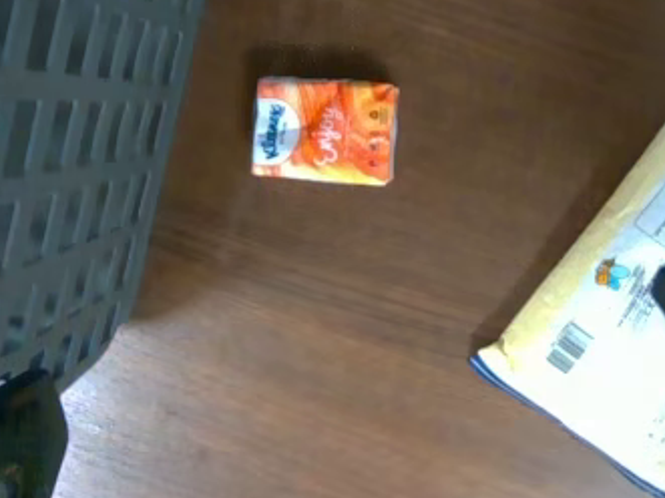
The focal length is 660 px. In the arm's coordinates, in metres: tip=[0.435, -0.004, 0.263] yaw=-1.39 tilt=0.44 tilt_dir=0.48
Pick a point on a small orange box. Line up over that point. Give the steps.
Small orange box: pixel (326, 119)
Going straight down, the gripper lands at: (451, 214)
Gap right in the picture ≈ -0.065 m
Gap up in the picture ≈ 0.051 m
Picture right, in the arm's axes = (cos(yaw), sin(yaw)) = (cos(-1.39), sin(-1.39)) = (0.180, -0.984)
Picture up, in the arm's axes = (-sin(yaw), cos(yaw)) = (0.984, 0.180)
Move = gap right × picture right + gap up × picture up = -0.065 × (0.180, -0.984) + 0.051 × (0.984, 0.180) = (0.038, 0.073) m
Target = tip + move = (0.435, -0.004) + (0.038, 0.073) = (0.473, 0.069) m
Length of the move = √(0.038² + 0.073²) = 0.082 m
Lined up already (within 0.02 m)? 0.082 ≥ 0.02, so no
